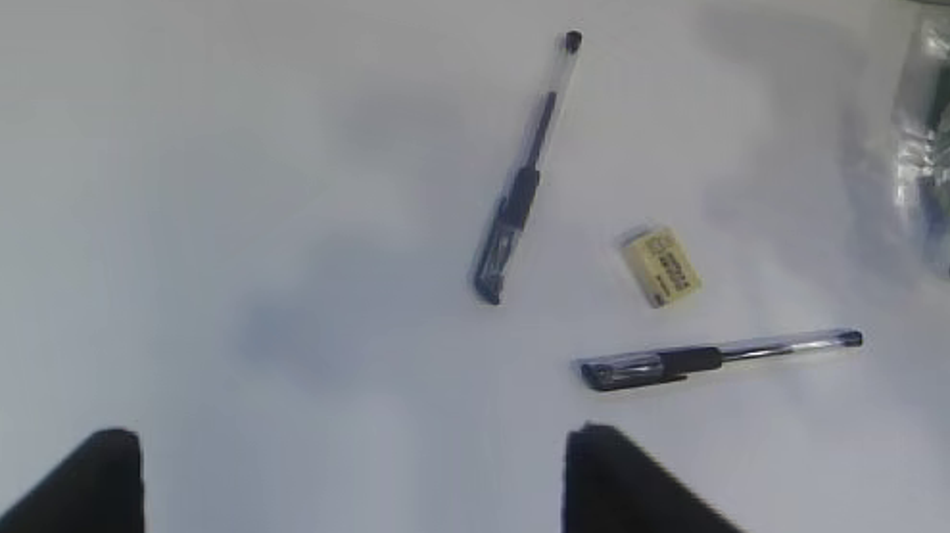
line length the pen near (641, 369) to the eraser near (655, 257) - 2.1 inches.
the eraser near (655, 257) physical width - 1.0 inches.
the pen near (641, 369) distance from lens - 16.2 inches.
